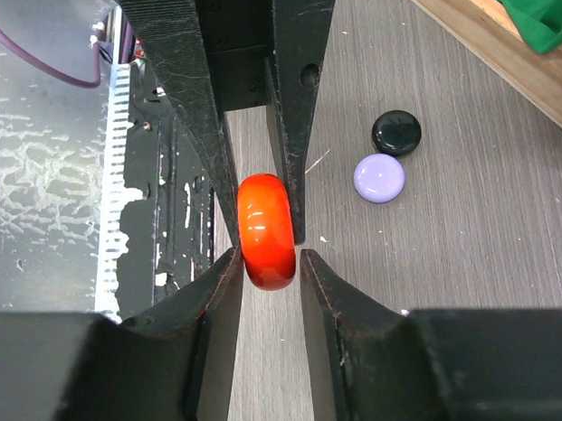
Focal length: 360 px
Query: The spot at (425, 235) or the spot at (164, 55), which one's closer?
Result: the spot at (164, 55)
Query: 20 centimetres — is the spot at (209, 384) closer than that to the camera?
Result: yes
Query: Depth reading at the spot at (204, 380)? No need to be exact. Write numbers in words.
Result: seven centimetres
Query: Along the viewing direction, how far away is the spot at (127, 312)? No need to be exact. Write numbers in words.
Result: thirty-seven centimetres
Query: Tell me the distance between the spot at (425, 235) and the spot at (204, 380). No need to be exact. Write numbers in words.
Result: thirty-three centimetres
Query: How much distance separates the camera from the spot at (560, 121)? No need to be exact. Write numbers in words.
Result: thirty-five centimetres
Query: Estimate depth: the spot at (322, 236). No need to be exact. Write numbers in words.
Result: thirty-six centimetres
